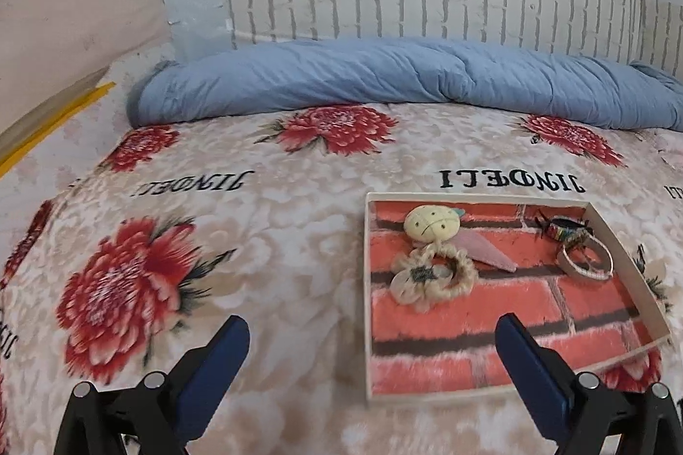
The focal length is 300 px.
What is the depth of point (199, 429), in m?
0.063
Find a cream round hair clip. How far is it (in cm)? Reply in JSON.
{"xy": [432, 224], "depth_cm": 29.6}
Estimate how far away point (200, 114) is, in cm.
69.2
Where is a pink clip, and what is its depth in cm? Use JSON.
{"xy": [487, 255], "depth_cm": 29.9}
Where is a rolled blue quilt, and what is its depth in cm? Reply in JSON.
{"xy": [419, 75], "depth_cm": 65.4}
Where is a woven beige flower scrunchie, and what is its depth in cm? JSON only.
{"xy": [434, 275], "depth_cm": 28.0}
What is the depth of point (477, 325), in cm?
25.2
